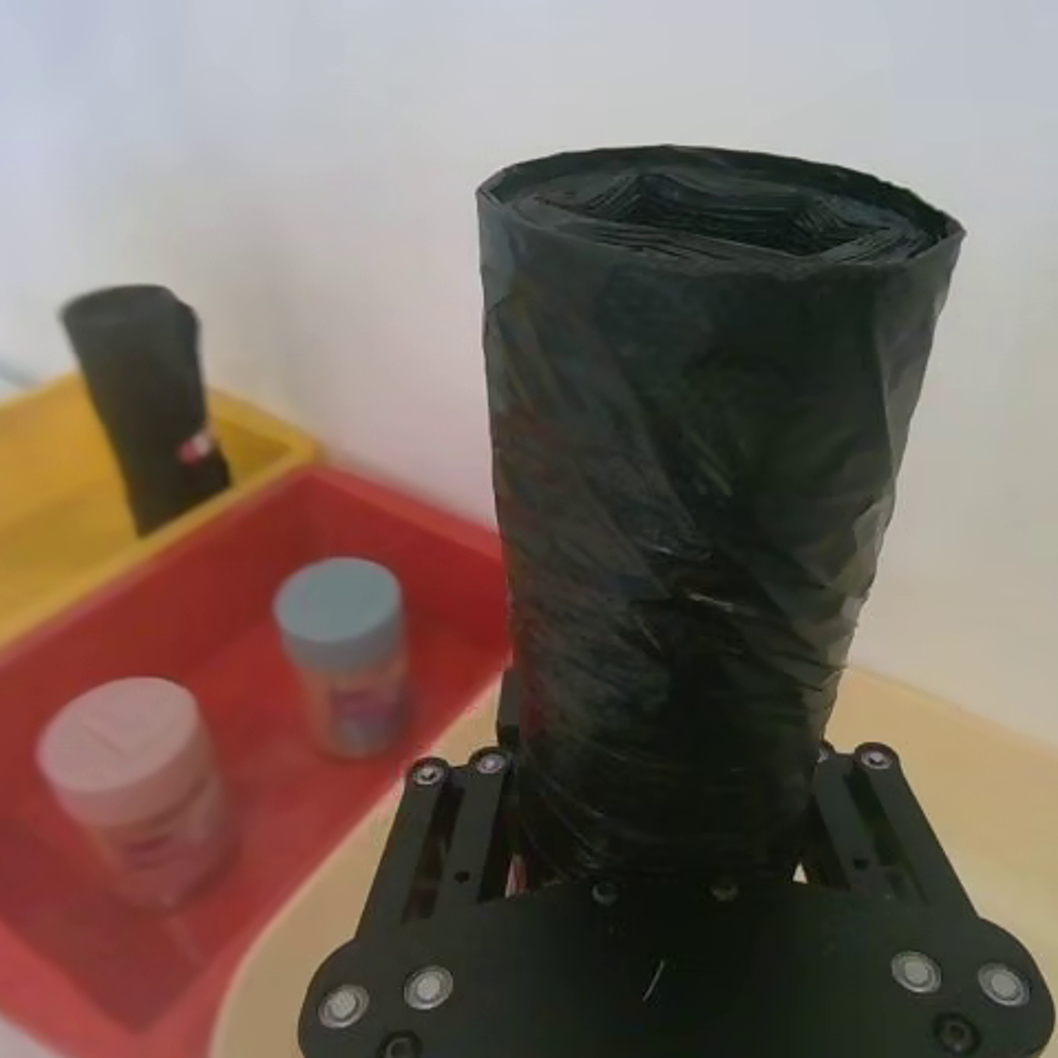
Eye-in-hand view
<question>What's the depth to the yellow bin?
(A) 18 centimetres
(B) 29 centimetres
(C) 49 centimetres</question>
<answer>(C)</answer>
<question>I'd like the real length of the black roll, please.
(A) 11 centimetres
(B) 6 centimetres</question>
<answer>(A)</answer>
